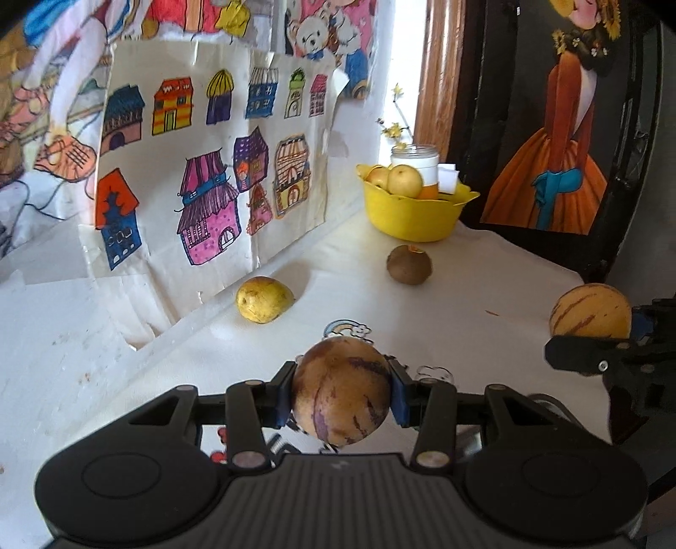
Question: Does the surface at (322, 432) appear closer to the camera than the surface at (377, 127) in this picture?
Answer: Yes.

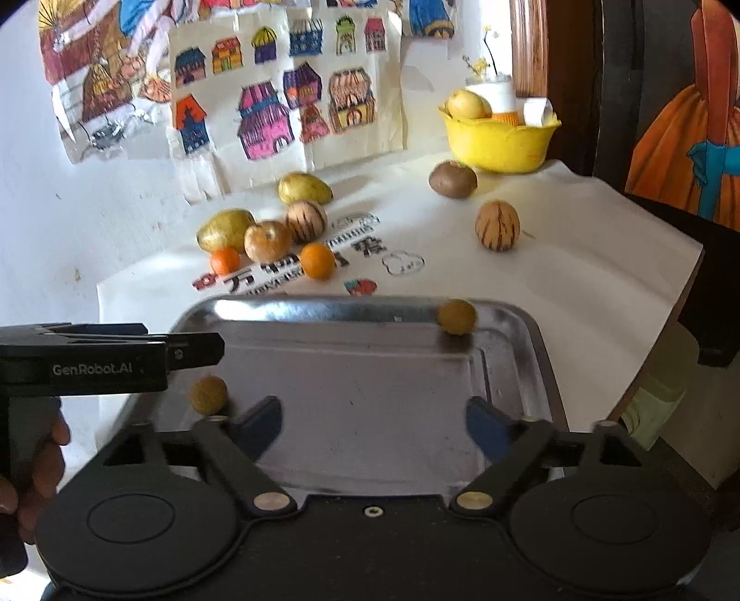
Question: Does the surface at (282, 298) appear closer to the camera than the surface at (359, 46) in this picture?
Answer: Yes.

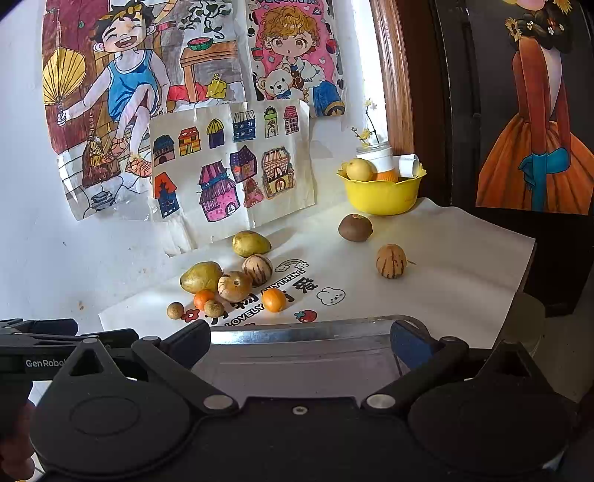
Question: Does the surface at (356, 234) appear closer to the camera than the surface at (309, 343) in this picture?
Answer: No.

